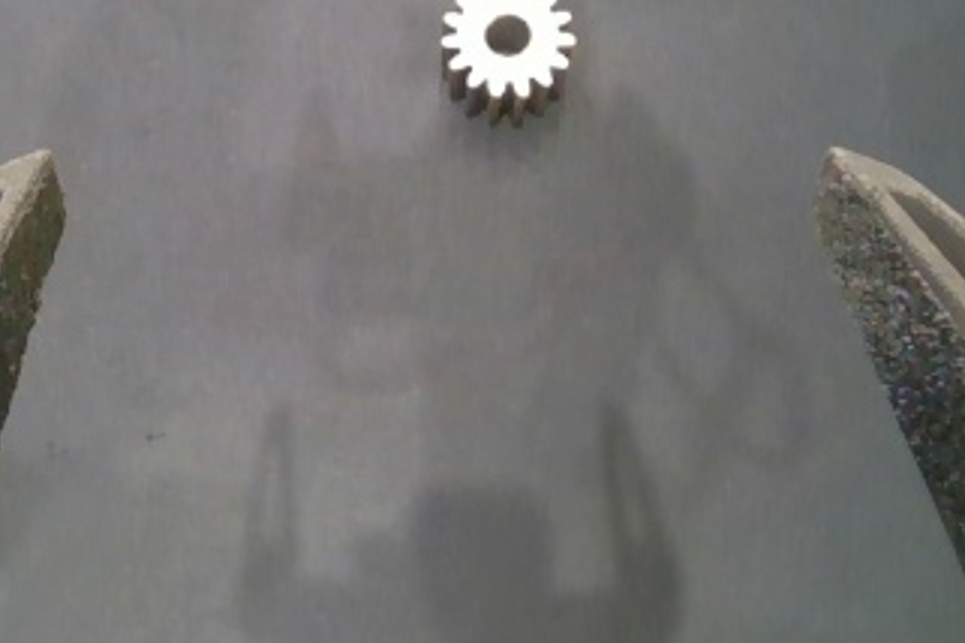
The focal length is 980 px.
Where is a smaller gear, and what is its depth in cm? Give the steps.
Pixel: (503, 46)
Edge pixels: (443, 42), (568, 57)
Size in the image = sqrt((568 - 443)^2 + (57 - 42)^2) = 126 px
Physical size: about 3.9 cm
Distance = focal length * physical size / size in the image = 980 * 3.9 / 126 = 30.3 cm
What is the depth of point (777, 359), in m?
0.305
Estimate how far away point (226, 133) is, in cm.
33.6
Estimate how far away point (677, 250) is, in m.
0.315
